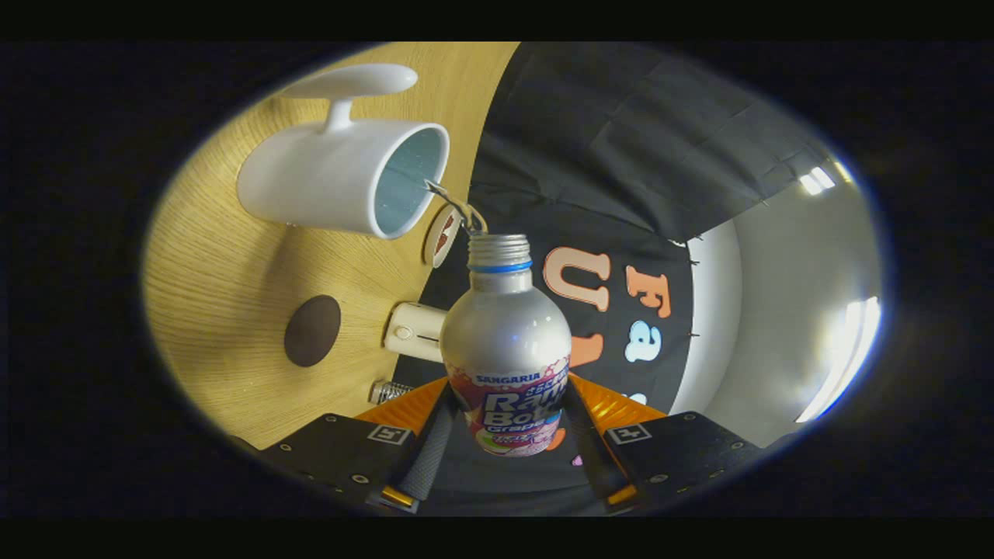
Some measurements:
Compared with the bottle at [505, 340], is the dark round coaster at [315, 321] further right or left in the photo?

left

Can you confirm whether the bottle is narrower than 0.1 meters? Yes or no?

Yes

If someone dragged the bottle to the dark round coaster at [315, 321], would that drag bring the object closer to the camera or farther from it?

farther

